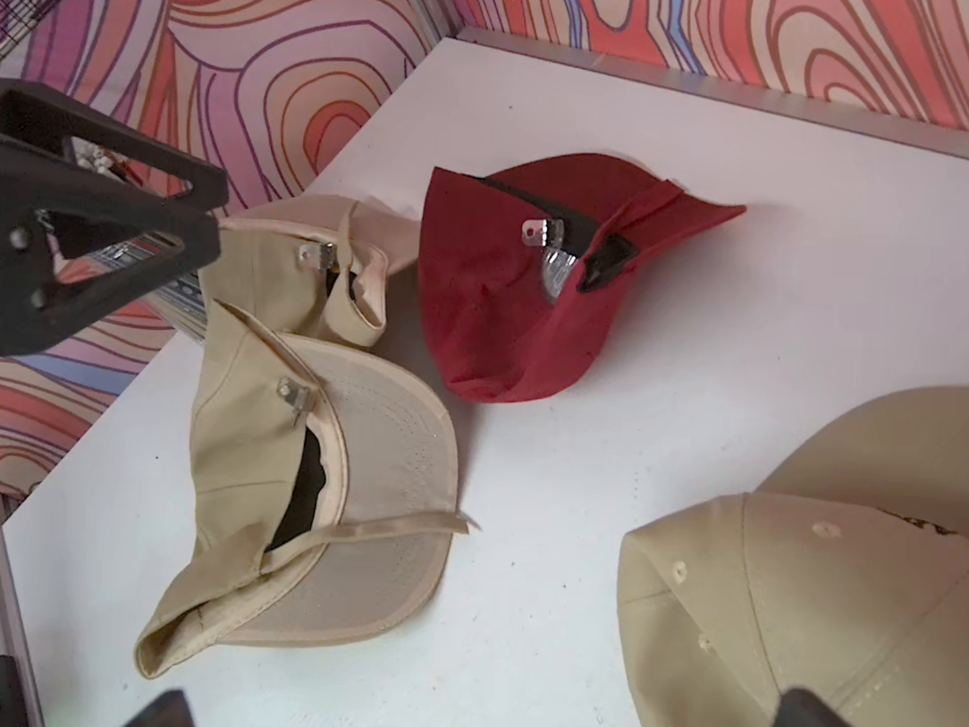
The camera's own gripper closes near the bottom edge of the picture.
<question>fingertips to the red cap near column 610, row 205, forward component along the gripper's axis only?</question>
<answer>The red cap near column 610, row 205: 38.3 cm.</answer>
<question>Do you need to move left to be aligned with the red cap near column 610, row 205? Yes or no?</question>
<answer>No.</answer>
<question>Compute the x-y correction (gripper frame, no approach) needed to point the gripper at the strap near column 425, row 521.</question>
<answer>To line the gripper up with the strap near column 425, row 521 in its own frame, it should move 4.5 cm to the left and 16.7 cm down.</answer>
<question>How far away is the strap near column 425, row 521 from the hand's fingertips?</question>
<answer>The fingertips are 30.7 cm from the strap near column 425, row 521.</answer>
